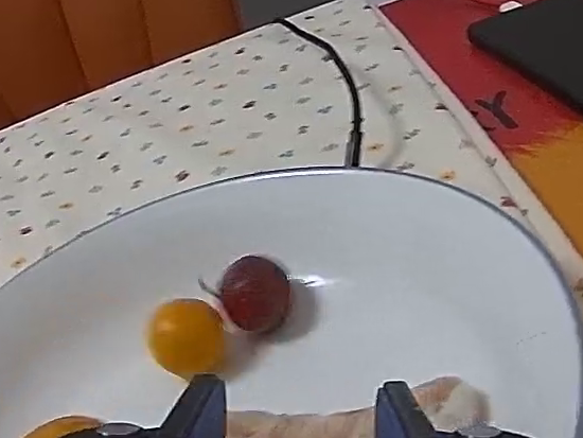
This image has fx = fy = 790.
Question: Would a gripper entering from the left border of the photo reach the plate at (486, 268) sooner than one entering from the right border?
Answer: no

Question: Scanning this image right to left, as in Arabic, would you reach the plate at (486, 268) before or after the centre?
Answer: before

